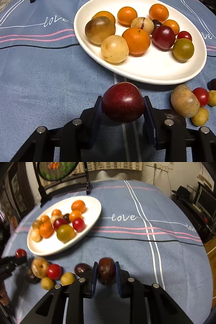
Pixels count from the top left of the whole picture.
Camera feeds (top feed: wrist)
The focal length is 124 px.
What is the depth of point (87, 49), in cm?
14.7
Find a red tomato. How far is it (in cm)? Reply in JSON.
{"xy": [201, 96], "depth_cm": 14.4}
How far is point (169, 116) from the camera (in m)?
0.128
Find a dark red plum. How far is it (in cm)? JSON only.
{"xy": [123, 101], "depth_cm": 9.5}
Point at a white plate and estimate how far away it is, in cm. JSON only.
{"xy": [163, 72], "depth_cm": 18.2}
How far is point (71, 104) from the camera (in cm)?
13.6
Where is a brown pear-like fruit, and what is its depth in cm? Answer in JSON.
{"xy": [185, 101], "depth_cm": 12.6}
